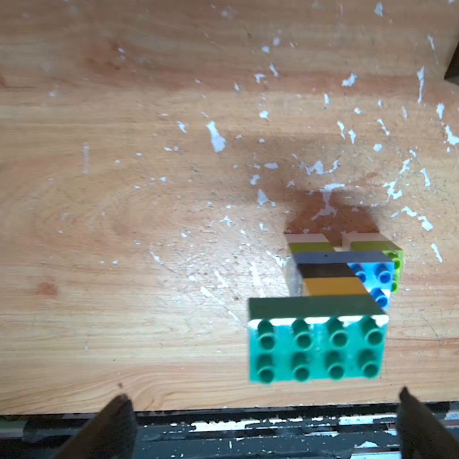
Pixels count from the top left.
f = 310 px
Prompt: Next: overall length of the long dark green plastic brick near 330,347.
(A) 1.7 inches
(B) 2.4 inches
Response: B

